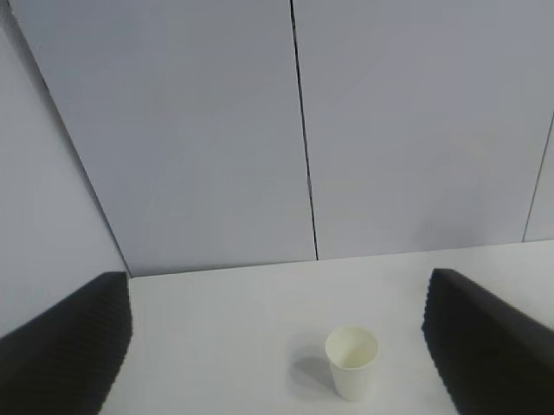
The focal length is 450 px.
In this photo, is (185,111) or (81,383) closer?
(81,383)

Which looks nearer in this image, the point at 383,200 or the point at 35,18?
the point at 35,18

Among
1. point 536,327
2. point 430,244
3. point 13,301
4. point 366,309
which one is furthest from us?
point 430,244

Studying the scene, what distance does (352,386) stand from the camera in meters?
0.606

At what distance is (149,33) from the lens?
69.4cm

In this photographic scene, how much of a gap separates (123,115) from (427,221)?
0.594 metres

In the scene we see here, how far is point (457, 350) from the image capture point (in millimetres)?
105

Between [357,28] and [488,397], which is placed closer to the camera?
[488,397]

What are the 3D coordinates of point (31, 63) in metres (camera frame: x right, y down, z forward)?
(-0.406, -0.214, 0.730)

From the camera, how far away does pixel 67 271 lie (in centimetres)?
78.7

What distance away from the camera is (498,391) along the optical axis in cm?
8.9

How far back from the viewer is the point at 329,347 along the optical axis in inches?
24.77

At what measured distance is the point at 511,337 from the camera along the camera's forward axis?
0.278 ft

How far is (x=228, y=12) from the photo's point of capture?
2.213 ft

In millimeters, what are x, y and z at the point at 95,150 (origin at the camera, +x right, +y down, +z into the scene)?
(-337, -82, 810)

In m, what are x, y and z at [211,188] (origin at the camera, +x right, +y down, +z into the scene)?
(-0.134, -0.012, 0.844)

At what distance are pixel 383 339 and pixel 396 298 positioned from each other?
0.099 m

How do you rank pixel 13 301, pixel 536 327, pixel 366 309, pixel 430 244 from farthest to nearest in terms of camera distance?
1. pixel 430 244
2. pixel 366 309
3. pixel 13 301
4. pixel 536 327

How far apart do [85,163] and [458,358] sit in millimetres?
831

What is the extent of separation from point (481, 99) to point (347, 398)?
1.680 feet

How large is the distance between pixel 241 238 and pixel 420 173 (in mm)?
368

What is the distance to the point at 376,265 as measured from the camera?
34.76 inches

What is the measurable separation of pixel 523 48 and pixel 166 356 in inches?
29.47
